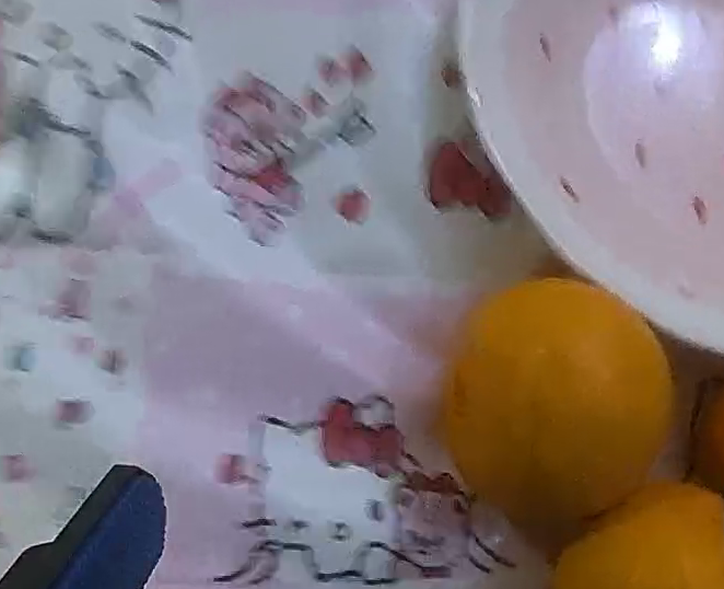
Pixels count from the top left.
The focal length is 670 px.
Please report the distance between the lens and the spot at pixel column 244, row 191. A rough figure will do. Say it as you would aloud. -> Twenty centimetres.
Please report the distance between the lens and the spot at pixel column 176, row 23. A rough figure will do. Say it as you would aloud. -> Twenty-one centimetres.
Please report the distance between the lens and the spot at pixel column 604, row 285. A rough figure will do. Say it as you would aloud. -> Seventeen centimetres.
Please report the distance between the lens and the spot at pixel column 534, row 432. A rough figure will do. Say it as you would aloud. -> Fifteen centimetres.
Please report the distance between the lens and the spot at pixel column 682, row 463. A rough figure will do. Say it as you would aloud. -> Eighteen centimetres.
